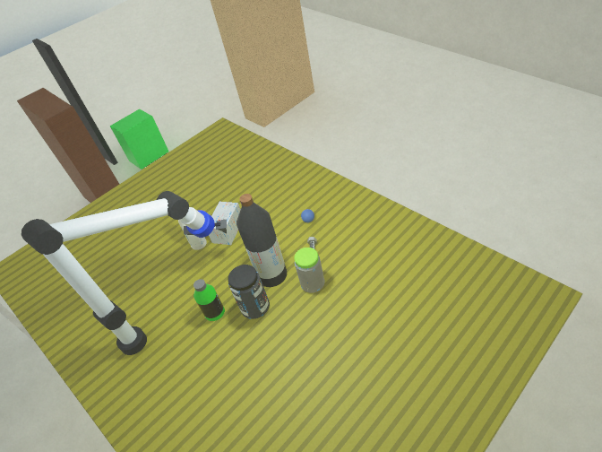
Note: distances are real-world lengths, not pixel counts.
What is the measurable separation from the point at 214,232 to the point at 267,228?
0.320 meters

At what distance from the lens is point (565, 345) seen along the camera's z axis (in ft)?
5.813

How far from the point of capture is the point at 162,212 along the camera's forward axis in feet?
3.665

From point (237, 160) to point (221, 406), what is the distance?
37.06 inches

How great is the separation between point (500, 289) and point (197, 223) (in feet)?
2.671

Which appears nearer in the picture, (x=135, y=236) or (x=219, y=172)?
(x=135, y=236)

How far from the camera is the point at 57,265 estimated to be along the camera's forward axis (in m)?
1.002

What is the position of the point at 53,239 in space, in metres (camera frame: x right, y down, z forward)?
(-0.493, 0.028, 0.956)

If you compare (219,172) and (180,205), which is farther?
(219,172)

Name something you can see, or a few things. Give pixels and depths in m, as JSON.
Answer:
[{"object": "jar", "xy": [309, 270], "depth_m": 1.217}, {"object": "bottle", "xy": [208, 300], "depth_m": 1.223}, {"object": "box", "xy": [231, 217], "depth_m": 1.457}]

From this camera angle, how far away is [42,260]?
5.138 ft

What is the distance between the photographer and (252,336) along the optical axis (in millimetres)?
1233

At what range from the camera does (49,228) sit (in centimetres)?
95.1

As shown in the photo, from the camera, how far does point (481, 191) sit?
2410mm

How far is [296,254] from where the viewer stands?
1.236 metres

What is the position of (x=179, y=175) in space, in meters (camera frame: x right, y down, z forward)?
(-0.452, -0.189, 1.761)

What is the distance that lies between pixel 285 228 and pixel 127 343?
55.6cm
